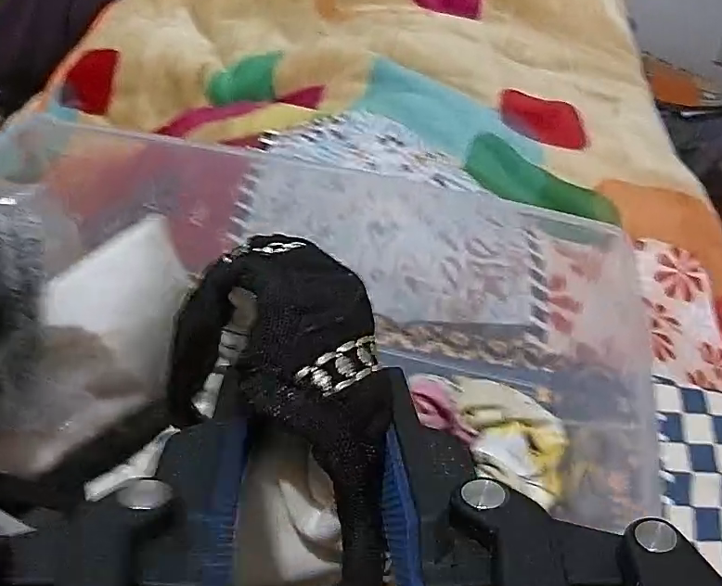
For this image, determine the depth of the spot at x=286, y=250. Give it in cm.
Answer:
Approx. 12.7 centimeters
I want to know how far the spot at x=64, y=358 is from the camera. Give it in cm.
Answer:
Approx. 16.2 centimeters
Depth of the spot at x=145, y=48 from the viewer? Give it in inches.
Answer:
Approx. 23.8 inches
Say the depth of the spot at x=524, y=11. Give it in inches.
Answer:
Approx. 24.4 inches
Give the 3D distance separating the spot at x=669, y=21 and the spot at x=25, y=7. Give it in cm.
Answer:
Approx. 157.1 centimeters
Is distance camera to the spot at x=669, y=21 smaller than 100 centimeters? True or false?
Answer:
False
